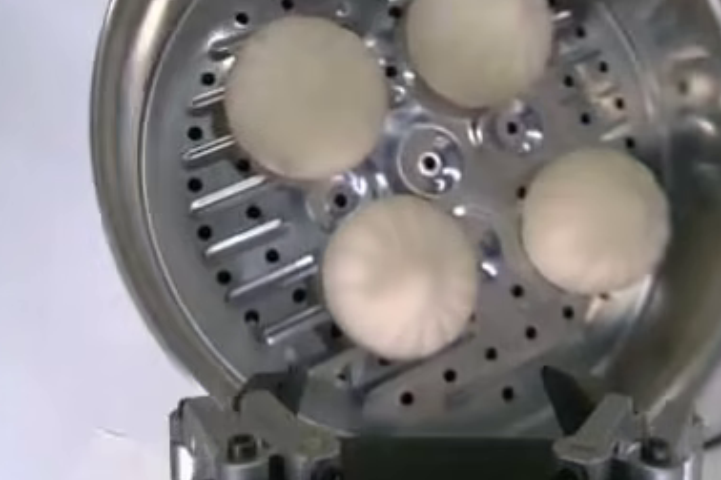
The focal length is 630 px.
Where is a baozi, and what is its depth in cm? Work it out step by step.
Location: (397, 273)
Endpoints: (399, 197), (399, 359)
Size in pixels = 359 - 197 = 162 px
Physical size ≈ 7.2 cm
Distance from the camera = focal length * physical size / size in pixels = 630 * 7.2 / 162 = 28.0 cm
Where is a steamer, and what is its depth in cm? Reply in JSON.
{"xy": [144, 33], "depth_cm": 25.2}
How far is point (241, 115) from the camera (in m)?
0.274
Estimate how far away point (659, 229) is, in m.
0.304
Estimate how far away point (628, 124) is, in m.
0.349
